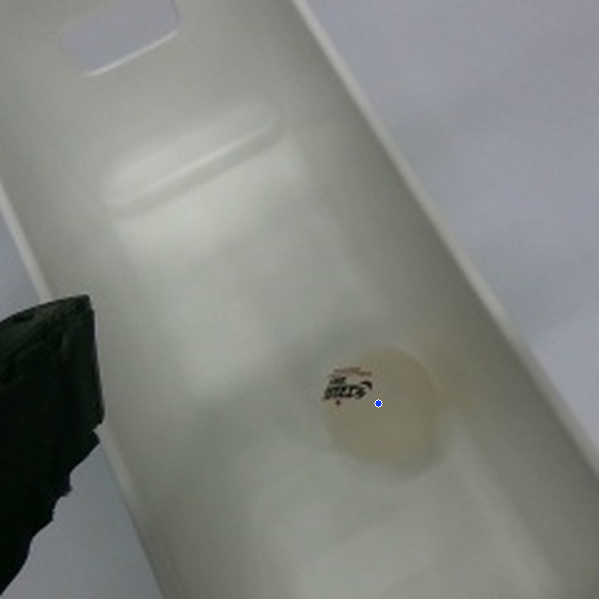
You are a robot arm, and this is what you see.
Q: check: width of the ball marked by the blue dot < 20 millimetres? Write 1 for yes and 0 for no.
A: 0
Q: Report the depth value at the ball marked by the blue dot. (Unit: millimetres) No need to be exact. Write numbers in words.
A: two hundred nine millimetres
